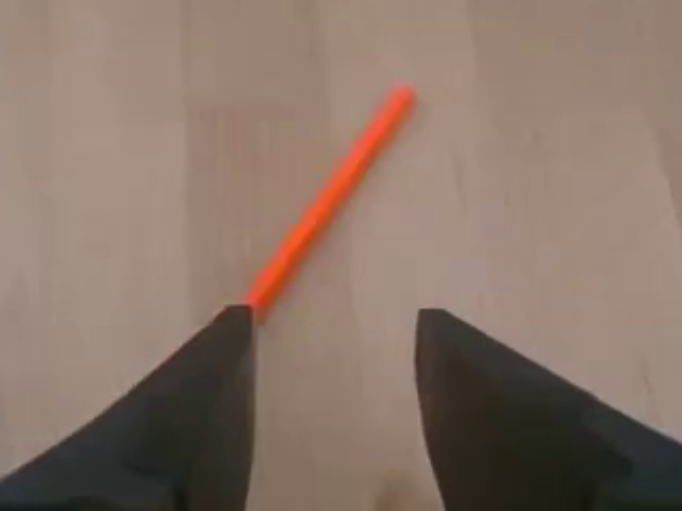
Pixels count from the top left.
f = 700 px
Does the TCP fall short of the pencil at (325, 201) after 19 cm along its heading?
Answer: No
